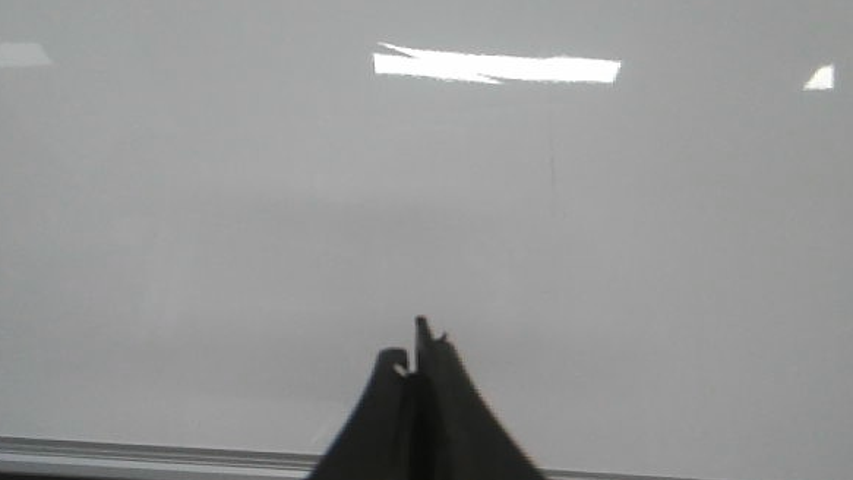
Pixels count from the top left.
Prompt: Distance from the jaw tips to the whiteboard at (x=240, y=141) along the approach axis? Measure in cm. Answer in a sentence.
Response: Depth-wise, along the approach, the whiteboard at (x=240, y=141) lies in front of the fingers by 24.1 centimeters.

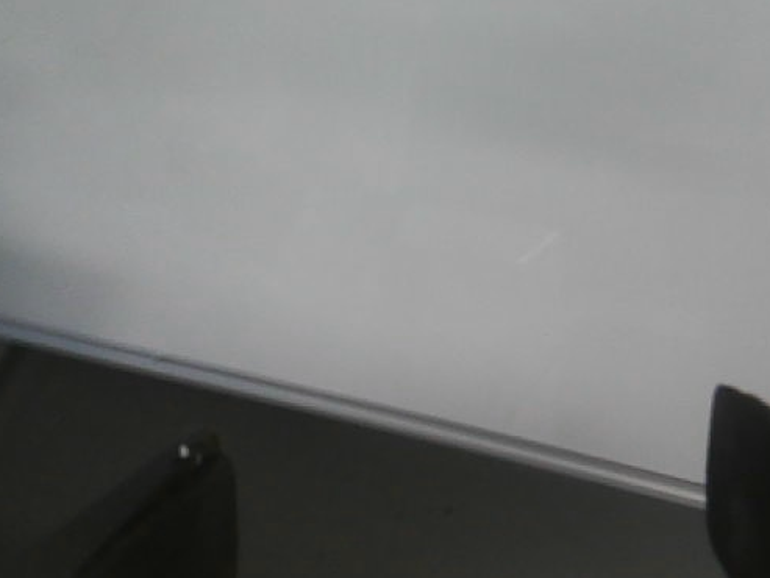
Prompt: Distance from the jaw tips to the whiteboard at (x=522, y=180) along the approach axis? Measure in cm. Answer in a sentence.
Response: Depth-wise, along the approach, the whiteboard at (x=522, y=180) lies in front of the fingers by 24.9 centimeters.

